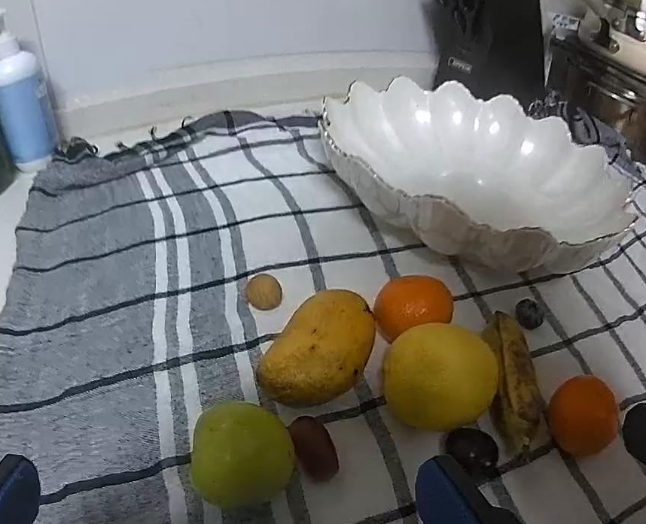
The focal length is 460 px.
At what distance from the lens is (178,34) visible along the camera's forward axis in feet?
1.58

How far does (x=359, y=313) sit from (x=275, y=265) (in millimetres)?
97

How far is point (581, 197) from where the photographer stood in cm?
40.2

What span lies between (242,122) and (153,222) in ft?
0.61

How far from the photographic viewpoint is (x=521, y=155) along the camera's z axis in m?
0.46

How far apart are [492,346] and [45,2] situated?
531 millimetres

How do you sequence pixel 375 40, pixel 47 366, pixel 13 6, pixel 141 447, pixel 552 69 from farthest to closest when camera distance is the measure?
1. pixel 552 69
2. pixel 375 40
3. pixel 13 6
4. pixel 47 366
5. pixel 141 447

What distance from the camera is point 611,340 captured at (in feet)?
0.98

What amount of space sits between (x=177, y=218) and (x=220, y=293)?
0.10m

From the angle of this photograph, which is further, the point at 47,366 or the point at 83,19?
the point at 83,19

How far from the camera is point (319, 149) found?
1.528ft

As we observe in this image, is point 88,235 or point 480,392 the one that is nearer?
point 480,392

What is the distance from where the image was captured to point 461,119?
0.48 m

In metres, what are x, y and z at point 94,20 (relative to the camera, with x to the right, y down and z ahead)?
(-0.237, -0.284, 0.426)

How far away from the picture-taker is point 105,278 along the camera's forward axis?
0.992ft

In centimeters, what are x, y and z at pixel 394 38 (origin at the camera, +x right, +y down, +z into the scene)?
(11.3, -31.7, 60.2)

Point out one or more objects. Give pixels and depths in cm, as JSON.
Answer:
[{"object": "blueberry", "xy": [529, 312], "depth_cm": 29.5}, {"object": "small tan fruit", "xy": [263, 292], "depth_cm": 28.3}, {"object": "checked cloth", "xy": [112, 343], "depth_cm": 25.8}, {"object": "small dark red fruit", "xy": [314, 447], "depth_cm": 20.7}, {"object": "spotted banana", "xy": [516, 389], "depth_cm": 22.9}, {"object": "white scalloped bowl", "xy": [473, 168], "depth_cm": 45.9}]

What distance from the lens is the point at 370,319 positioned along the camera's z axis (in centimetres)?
25.2
